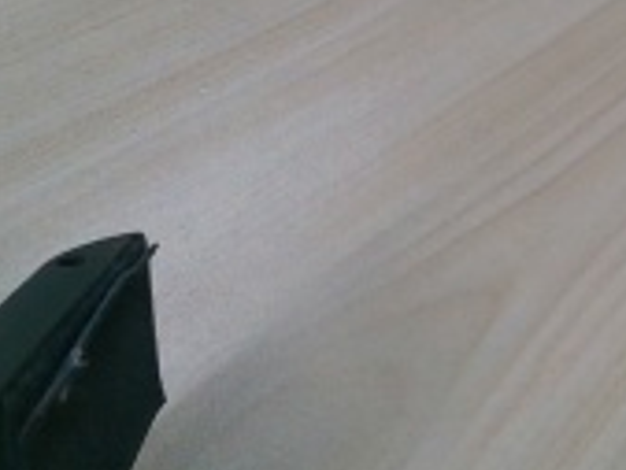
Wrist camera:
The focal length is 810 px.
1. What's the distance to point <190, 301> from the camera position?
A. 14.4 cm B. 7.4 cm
A.
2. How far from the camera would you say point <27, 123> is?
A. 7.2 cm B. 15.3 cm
B.
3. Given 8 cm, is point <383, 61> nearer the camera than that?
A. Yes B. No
B.
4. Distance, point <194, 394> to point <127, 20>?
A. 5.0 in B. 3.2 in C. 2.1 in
B.
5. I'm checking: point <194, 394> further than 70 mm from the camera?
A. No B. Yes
B.
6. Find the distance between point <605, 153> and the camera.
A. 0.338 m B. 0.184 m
B.
